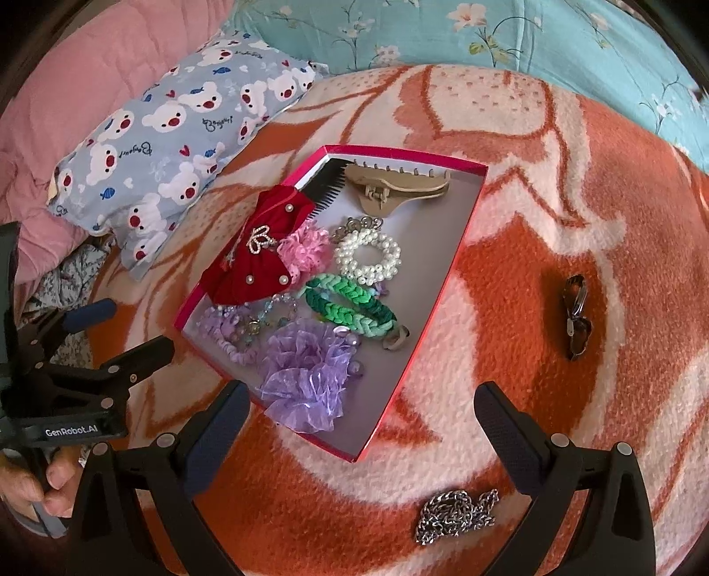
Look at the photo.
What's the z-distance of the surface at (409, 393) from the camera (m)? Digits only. 0.174
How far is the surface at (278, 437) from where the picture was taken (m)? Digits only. 0.174
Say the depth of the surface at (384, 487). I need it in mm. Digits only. 147
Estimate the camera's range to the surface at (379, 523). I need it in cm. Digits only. 13.4
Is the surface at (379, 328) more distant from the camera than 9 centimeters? yes
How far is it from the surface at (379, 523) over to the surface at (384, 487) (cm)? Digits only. 2.8
